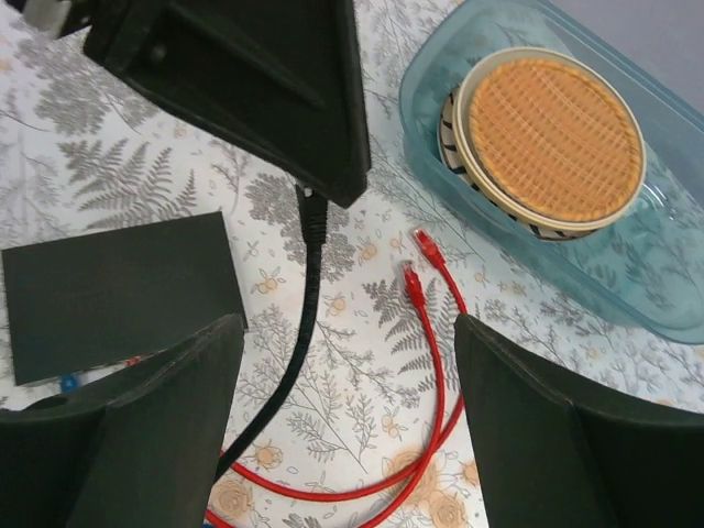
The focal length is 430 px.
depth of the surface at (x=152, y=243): 333mm
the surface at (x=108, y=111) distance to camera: 381mm
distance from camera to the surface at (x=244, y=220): 380mm
